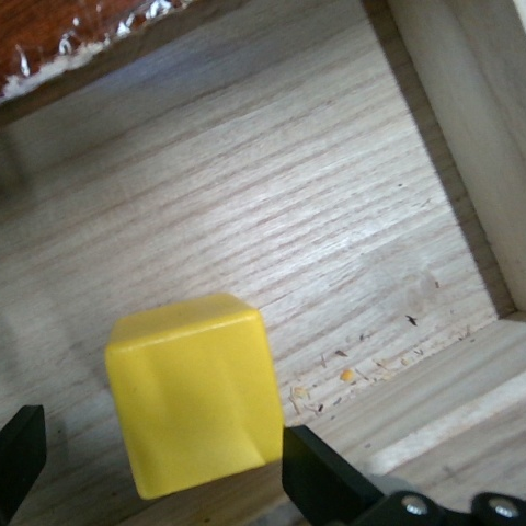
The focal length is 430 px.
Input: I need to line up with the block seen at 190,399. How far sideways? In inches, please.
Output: right: 0.3
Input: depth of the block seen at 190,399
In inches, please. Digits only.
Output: 5.1
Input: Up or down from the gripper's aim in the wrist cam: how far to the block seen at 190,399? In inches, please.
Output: up: 0.9
